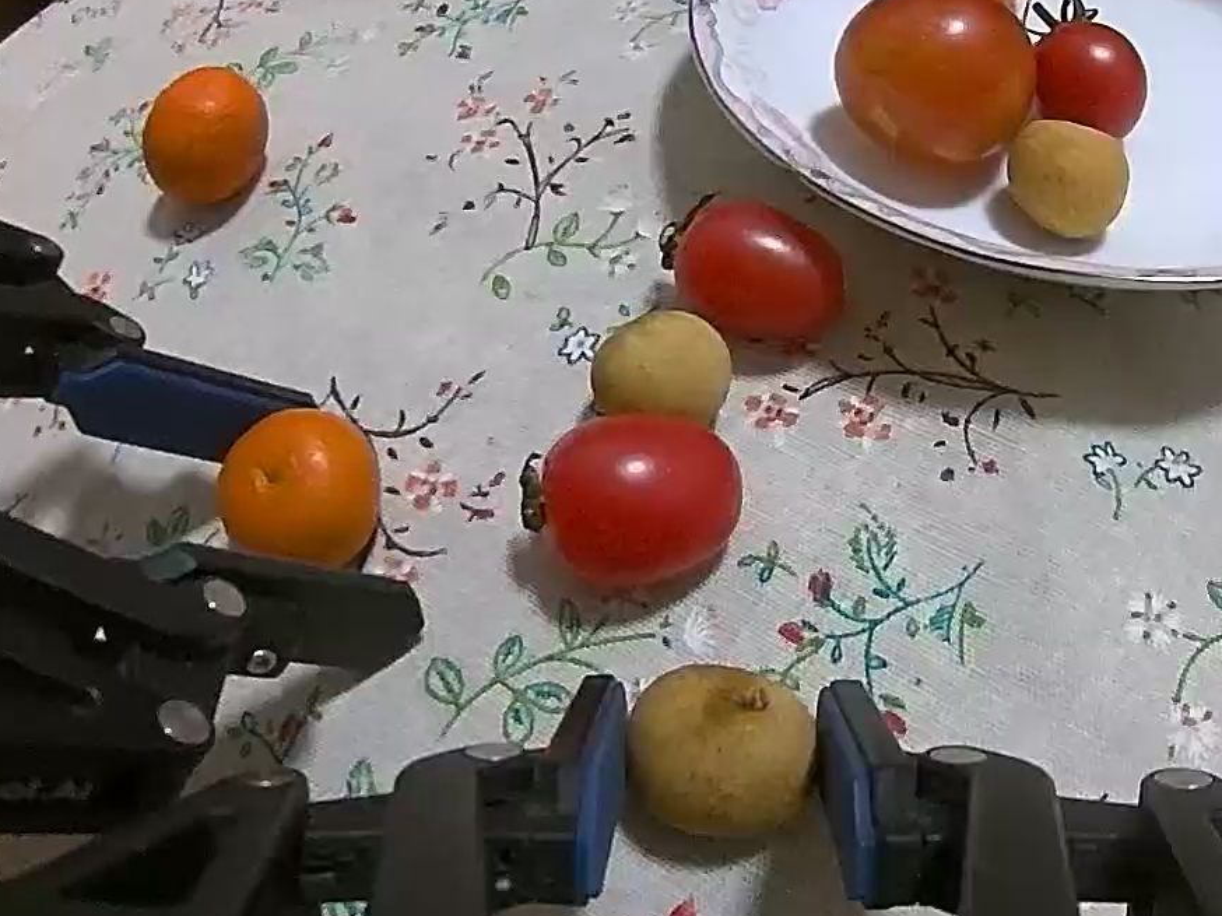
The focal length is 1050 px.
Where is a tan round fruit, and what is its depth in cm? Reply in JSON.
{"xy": [722, 751], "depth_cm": 13.0}
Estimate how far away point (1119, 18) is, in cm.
24.9
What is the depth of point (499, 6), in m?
0.287
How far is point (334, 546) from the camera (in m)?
0.177
